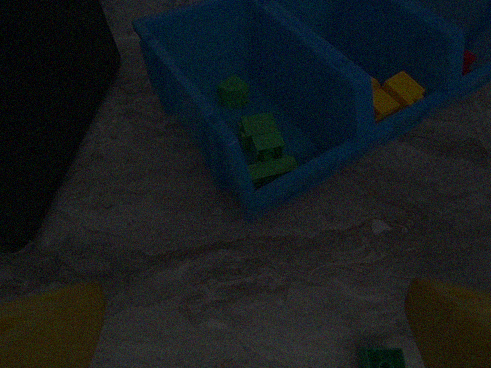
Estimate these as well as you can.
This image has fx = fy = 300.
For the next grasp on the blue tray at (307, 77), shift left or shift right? Right.
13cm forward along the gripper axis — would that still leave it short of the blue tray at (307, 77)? Yep.
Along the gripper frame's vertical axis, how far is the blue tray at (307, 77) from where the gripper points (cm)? Up by 3.5cm.
